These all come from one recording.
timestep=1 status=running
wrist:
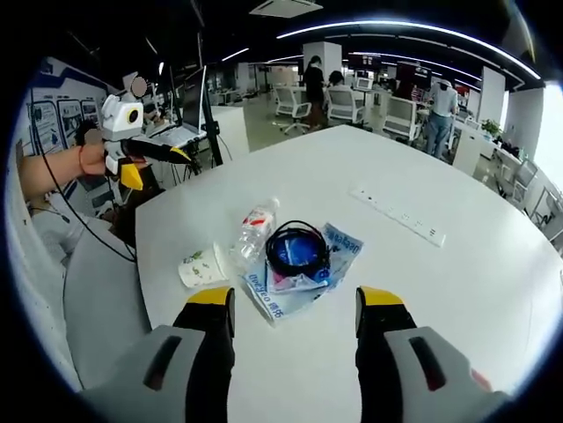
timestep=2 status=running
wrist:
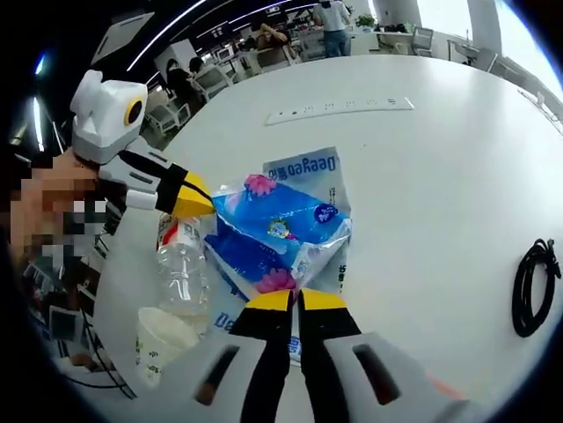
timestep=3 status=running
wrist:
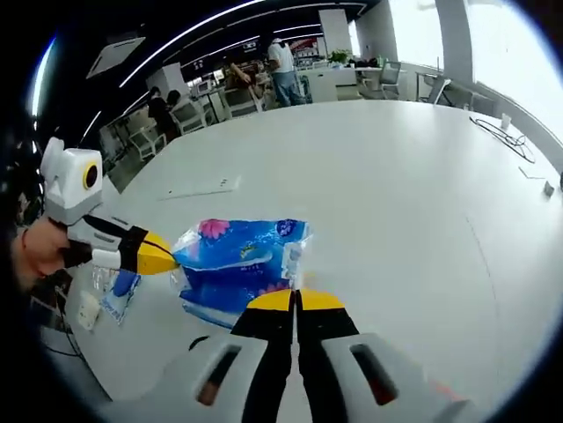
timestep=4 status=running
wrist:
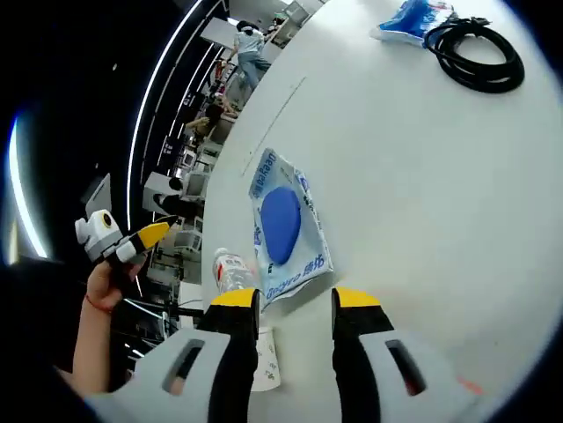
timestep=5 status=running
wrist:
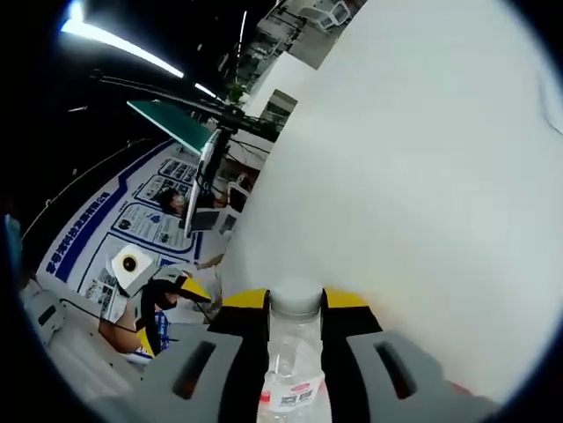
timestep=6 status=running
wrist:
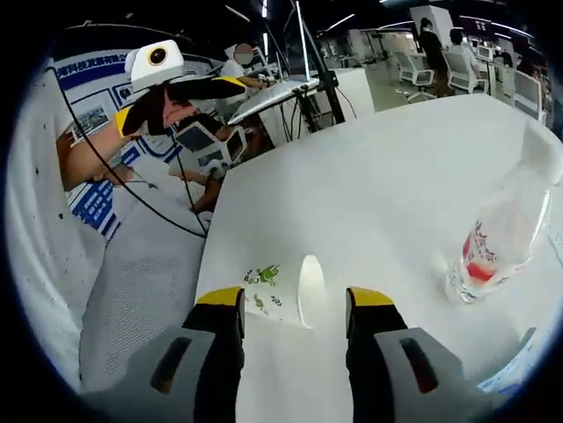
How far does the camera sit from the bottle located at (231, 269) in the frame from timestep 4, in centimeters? Depth: 25.3 centimeters.
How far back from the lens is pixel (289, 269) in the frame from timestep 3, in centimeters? The camera is 12.9 centimeters from pixel (289, 269) in the frame from timestep 3.
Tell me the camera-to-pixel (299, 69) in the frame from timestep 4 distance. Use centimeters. I'd estimate 38.6 centimeters.
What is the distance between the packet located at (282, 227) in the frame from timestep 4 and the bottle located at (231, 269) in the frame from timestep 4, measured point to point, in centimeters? About 10.7 centimeters.
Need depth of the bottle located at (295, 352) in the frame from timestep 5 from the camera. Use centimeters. Roughly 15.9 centimeters from the viewpoint.
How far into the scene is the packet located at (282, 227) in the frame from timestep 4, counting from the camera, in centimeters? 22.6 centimeters.
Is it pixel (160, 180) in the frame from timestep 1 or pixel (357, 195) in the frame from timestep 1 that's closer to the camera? Pixel (357, 195) in the frame from timestep 1, it seems.
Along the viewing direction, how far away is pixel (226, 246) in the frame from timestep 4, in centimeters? The camera is 42.4 centimeters from pixel (226, 246) in the frame from timestep 4.
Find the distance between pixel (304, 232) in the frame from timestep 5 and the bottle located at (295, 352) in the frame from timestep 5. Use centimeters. ~14.7 centimeters
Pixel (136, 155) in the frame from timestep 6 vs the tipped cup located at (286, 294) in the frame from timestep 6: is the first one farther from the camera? yep
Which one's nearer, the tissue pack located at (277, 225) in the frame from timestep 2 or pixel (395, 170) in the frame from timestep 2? I'd say the tissue pack located at (277, 225) in the frame from timestep 2.
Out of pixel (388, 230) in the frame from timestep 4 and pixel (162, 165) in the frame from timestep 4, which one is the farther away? That would be pixel (162, 165) in the frame from timestep 4.
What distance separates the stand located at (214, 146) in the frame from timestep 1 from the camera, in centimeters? Roughly 75.5 centimeters from the viewpoint.
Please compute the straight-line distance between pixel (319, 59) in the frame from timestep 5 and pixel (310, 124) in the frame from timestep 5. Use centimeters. Just about 334.8 centimeters.
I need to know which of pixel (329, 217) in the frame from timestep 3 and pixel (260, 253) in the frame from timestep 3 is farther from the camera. It would be pixel (329, 217) in the frame from timestep 3.
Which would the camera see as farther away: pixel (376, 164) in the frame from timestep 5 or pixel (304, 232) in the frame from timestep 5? Pixel (304, 232) in the frame from timestep 5 sits farther back.
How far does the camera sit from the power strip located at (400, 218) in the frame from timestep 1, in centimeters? Its depth is about 41.2 centimeters.
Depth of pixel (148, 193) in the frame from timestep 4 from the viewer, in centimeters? 437.2 centimeters from the camera.
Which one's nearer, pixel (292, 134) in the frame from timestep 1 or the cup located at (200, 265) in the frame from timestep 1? The nearer one is the cup located at (200, 265) in the frame from timestep 1.
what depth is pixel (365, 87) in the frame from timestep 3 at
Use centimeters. The depth is 231.6 centimeters.
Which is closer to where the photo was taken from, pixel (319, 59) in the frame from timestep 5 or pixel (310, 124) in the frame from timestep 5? Pixel (310, 124) in the frame from timestep 5 is the nearer one.
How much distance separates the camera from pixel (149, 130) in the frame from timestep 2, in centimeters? Pixel (149, 130) in the frame from timestep 2 sits about 353.2 centimeters away.
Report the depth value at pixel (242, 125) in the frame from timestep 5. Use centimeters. About 50.7 centimeters.
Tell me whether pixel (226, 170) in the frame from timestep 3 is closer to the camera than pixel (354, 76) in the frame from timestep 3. yep
